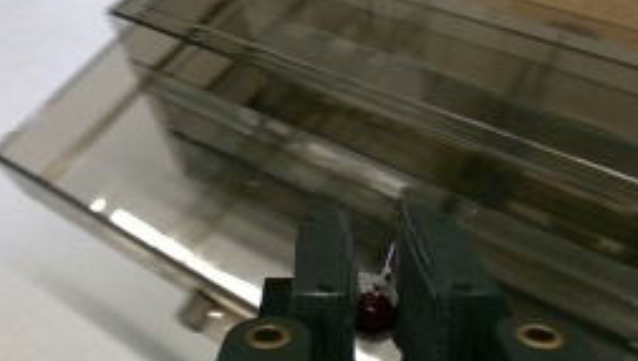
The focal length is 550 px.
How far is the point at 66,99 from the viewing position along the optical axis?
0.689 ft

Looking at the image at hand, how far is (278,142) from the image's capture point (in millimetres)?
211

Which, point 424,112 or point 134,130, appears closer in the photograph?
point 424,112

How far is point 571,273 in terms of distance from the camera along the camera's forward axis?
0.558 feet

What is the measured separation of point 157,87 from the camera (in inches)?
9.29

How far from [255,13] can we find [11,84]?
0.20m

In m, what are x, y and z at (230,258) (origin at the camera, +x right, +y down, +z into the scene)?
(-0.043, 0.039, 0.269)

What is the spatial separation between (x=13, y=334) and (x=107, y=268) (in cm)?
5.0

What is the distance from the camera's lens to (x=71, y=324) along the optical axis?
254 mm

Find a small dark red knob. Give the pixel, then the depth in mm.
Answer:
(371, 311), 92 mm

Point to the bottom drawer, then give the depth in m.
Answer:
[157, 205], 0.293 m

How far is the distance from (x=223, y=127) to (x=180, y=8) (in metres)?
0.05

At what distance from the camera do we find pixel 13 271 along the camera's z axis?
276 millimetres

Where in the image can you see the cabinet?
(498, 114)

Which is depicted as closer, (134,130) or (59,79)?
(134,130)

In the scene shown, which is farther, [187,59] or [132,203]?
[132,203]

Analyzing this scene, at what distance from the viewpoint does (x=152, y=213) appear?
0.29m

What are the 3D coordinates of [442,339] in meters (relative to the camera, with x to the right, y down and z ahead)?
(0.017, 0.021, 0.072)

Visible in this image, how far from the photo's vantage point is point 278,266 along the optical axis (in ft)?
0.86

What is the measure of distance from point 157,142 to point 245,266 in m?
0.10
